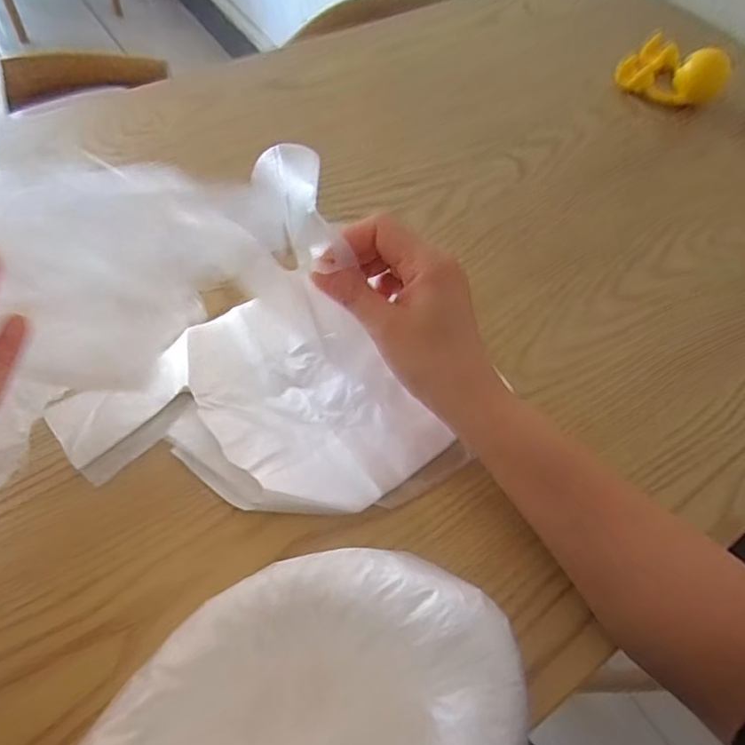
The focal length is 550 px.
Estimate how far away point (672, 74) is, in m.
0.55
